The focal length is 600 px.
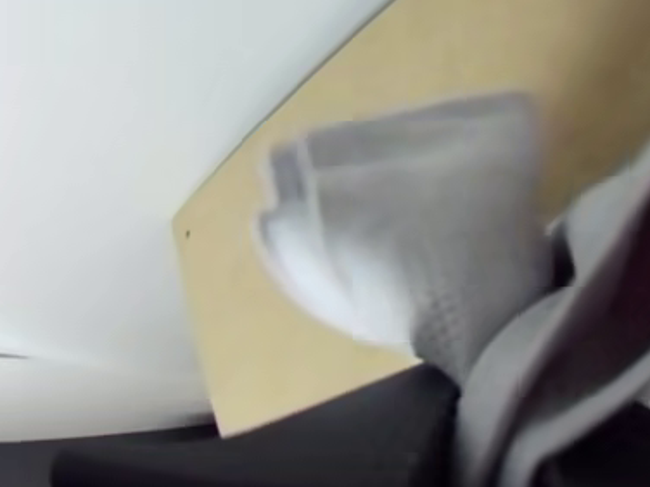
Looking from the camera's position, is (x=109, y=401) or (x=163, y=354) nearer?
(x=163, y=354)

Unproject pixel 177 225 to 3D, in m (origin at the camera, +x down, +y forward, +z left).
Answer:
(-0.015, 0.537, 0.137)

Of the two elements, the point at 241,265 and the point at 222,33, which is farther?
the point at 241,265

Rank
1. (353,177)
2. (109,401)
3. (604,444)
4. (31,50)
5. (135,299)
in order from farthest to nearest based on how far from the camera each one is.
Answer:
(109,401), (135,299), (31,50), (353,177), (604,444)

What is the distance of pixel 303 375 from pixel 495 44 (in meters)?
0.245

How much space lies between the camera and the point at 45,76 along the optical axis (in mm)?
347

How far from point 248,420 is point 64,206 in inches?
9.05

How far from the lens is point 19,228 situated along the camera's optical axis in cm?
48.3

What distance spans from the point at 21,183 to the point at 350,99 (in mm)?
270

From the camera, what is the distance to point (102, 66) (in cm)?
35.6

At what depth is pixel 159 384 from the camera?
102.9 centimetres

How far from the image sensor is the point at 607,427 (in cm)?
6.3

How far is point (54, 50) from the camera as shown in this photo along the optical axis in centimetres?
33.1

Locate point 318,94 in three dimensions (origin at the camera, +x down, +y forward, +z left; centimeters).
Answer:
(-10.2, 40.3, 0.6)

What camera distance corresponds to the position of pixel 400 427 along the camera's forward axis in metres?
0.066

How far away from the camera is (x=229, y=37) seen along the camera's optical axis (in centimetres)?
36.9

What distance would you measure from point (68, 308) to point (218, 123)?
34.1cm

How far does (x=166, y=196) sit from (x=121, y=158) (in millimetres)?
73

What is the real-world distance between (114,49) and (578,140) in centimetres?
27.9

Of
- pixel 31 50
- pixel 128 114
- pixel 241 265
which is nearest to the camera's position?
pixel 31 50

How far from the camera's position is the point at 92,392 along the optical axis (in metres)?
0.984

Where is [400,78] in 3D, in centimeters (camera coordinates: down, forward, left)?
(-10.0, 35.2, -4.4)

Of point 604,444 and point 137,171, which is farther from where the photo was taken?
point 137,171
